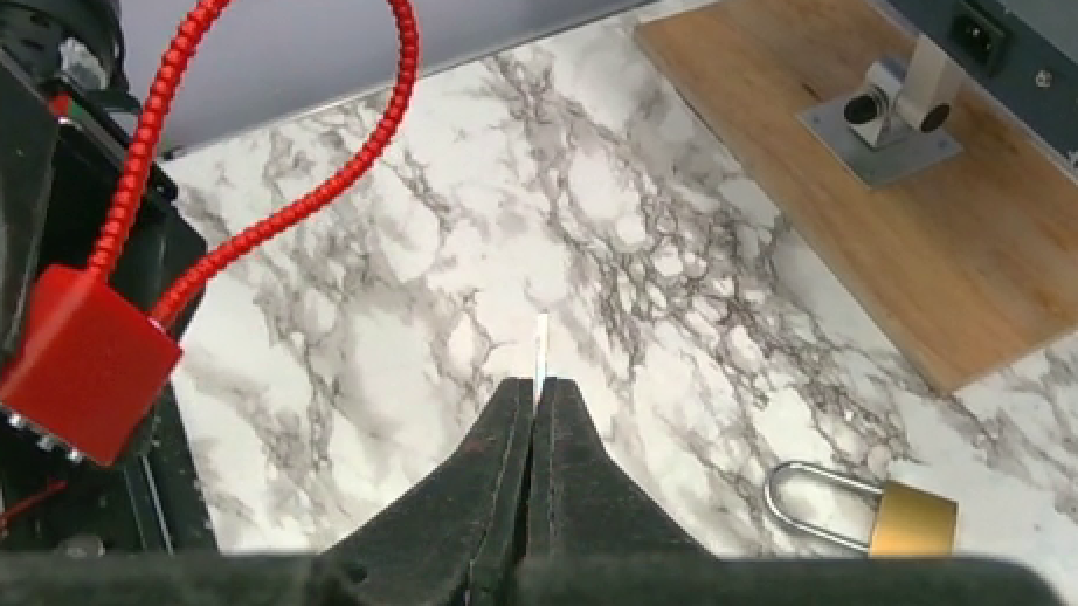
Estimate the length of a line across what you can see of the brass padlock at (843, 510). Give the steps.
True size ~ 11.4 cm
Edge pixels: (765, 493), (954, 534)
Size in the image = sqrt((954 - 765)**2 + (534 - 493)**2) = 193 px
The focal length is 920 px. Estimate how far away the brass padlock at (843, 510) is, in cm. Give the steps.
Distance from the camera = focal length * true size / size in the image = 920 * 11.4 / 193 = 54.3 cm
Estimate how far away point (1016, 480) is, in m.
0.584
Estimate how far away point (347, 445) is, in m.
0.603
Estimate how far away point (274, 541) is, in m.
0.563
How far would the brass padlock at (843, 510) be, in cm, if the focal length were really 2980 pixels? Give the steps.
Distance from the camera = focal length * true size / size in the image = 2980 * 11.4 / 193 = 176.0 cm
